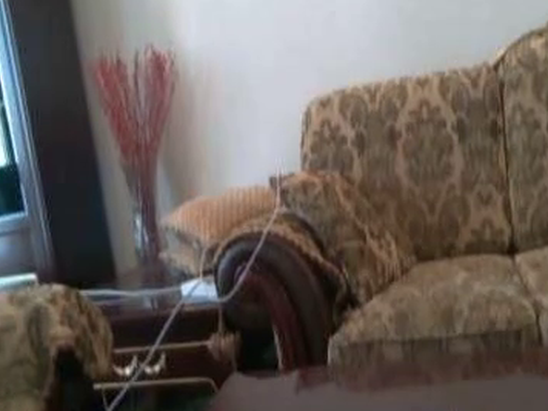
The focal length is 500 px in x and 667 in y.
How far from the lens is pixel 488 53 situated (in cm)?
196.7

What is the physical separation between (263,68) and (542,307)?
146.4 centimetres

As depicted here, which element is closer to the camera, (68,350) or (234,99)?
(68,350)

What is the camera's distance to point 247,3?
228.2 centimetres

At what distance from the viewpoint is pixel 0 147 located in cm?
236.4

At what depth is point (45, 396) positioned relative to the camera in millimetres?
991

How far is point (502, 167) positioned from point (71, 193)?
1.885 metres

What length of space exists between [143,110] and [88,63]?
0.398 metres

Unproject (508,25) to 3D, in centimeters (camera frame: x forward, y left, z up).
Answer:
(194.1, -91.7, 52.3)

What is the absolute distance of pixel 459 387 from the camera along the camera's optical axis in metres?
0.710

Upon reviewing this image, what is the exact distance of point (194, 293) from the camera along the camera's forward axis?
1.574m

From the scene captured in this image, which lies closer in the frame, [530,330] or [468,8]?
[530,330]

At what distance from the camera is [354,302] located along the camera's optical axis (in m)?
1.381

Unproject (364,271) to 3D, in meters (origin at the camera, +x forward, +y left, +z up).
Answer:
(1.417, -0.261, -0.143)

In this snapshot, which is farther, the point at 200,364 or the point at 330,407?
the point at 200,364

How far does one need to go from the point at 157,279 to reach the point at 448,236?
3.531ft

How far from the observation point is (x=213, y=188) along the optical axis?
2.378 m

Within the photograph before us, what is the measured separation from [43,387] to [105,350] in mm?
207

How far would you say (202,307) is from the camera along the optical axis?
150.0 cm

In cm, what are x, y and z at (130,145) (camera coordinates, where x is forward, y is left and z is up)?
(233.8, 64.5, 19.8)

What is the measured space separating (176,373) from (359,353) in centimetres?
61.3

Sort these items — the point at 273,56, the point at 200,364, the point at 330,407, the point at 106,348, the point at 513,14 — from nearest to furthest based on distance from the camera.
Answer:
the point at 330,407 < the point at 106,348 < the point at 200,364 < the point at 513,14 < the point at 273,56

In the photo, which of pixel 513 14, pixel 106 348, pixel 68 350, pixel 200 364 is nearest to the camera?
pixel 68 350
